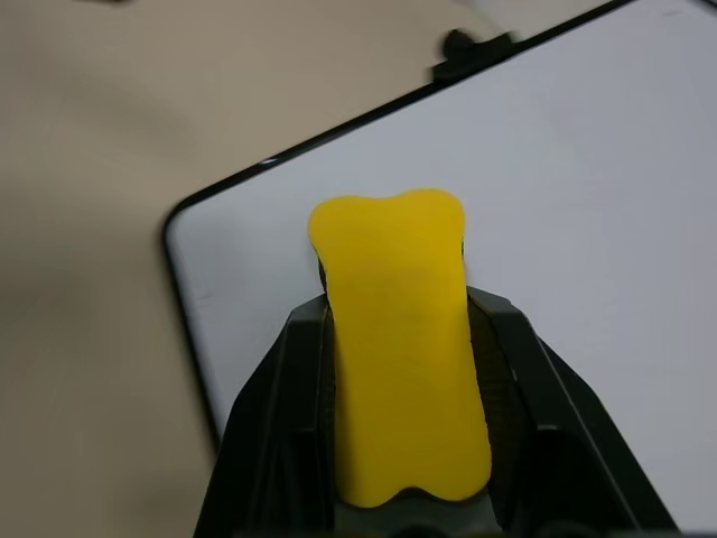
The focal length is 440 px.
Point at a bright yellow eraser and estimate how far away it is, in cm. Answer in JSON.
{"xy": [411, 430], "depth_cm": 8.0}
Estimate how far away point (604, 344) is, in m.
0.103
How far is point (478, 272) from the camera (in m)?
0.116
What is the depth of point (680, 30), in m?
0.141
